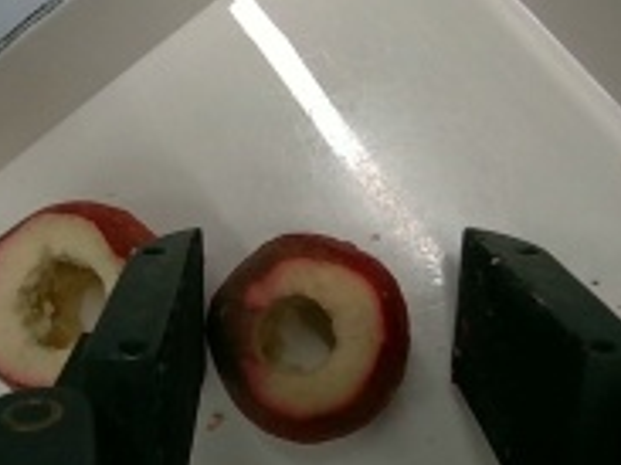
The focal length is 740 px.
- the spot at pixel (171, 303) camera depth (mm): 78
- the white rectangular tray at (568, 86) depth (from camera) (mm): 121
- depth reading for the spot at pixel (181, 49) (mm): 129
- the spot at pixel (446, 429) depth value (mm): 114
- the spot at pixel (198, 184) camera depth (mm): 124
